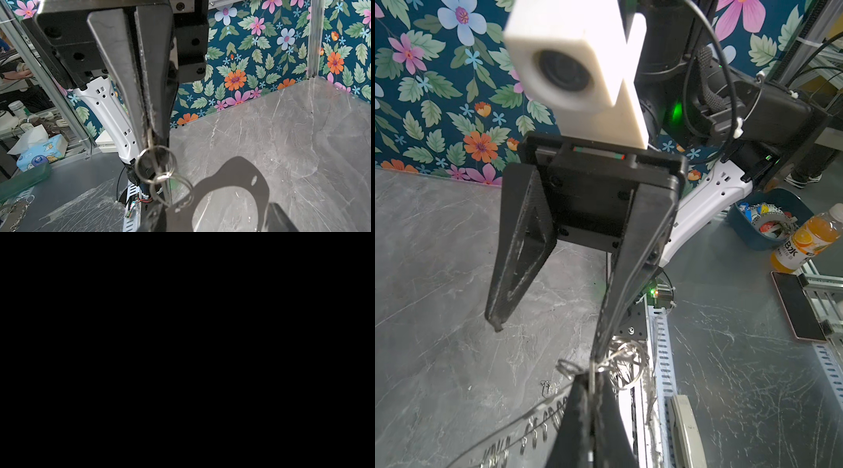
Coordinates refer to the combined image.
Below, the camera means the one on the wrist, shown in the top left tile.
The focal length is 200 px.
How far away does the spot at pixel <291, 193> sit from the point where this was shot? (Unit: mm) 464 mm.
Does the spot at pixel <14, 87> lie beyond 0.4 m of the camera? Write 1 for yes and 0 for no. 1
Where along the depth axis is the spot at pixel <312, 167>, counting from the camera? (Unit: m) The camera is 0.494 m from the spot at pixel <312, 167>.
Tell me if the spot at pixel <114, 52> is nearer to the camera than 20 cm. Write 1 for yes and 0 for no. 1
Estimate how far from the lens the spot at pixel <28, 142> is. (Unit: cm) I'd estimate 85.3 cm.
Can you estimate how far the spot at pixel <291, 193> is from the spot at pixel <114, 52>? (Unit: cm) About 51.3 cm apart.
